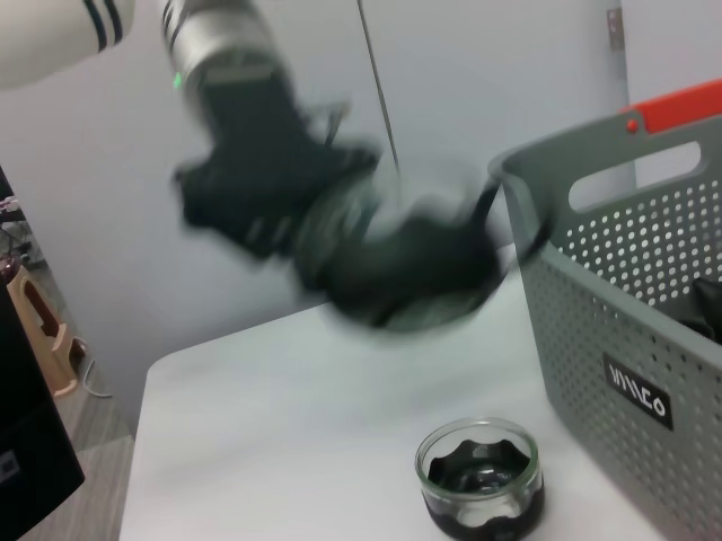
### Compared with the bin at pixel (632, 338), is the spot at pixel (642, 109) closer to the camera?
no

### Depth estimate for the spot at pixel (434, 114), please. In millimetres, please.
approx. 747 millimetres

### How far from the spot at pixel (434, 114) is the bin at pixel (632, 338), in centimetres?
approx. 46.3 centimetres

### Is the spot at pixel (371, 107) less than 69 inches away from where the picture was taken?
yes

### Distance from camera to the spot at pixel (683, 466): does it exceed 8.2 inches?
yes

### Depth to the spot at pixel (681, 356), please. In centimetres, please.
approx. 30.1 centimetres

